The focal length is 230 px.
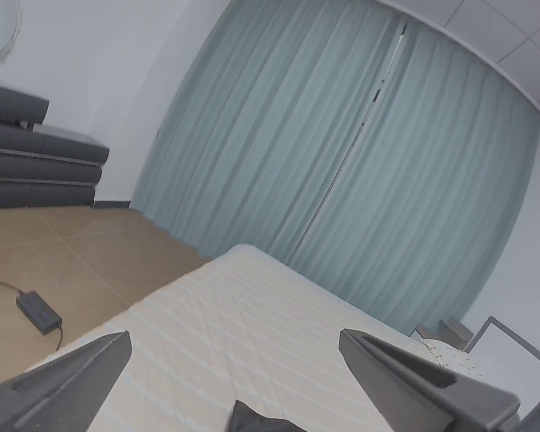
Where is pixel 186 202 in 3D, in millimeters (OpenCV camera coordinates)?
(-751, -129, 1988)

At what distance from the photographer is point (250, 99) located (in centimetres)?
184.4

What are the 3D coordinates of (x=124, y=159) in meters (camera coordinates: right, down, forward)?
(-1.279, -0.523, 1.769)

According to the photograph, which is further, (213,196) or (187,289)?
(213,196)

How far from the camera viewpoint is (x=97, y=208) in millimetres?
1675

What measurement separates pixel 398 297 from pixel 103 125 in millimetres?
2888

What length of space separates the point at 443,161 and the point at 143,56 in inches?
101.48

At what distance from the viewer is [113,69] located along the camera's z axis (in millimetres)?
1531

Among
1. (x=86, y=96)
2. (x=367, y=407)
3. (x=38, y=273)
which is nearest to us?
(x=367, y=407)

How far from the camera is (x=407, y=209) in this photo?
1.69 metres

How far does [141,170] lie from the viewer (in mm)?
2037

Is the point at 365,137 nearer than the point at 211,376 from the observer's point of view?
No

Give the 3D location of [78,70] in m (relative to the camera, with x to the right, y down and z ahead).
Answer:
(-1.452, -1.182, 1.244)

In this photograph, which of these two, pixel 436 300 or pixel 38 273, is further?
pixel 436 300

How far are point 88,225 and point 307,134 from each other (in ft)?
6.01

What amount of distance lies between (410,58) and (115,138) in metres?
2.58

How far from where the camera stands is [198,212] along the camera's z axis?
1.98 meters

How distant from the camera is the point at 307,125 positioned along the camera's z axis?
178.3 centimetres

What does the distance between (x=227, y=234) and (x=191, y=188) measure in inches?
20.97

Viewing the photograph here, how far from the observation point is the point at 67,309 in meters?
0.71

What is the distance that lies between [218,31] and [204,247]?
2.11 metres

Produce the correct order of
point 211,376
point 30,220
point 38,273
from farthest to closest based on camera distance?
point 30,220, point 38,273, point 211,376

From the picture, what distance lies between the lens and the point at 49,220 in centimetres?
111.9
